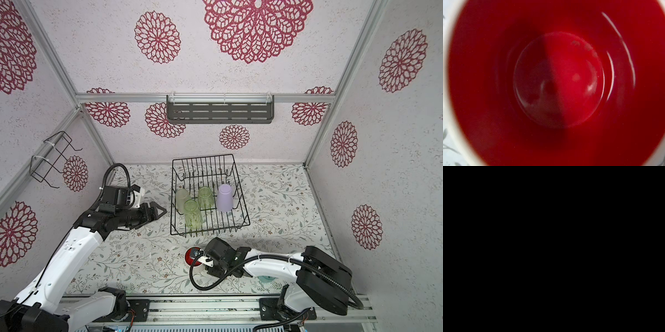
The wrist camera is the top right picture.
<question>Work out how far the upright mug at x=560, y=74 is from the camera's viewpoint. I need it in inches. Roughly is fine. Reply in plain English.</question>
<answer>Depth: 4in.</answer>
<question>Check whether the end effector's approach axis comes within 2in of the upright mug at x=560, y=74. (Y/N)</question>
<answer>Y.</answer>
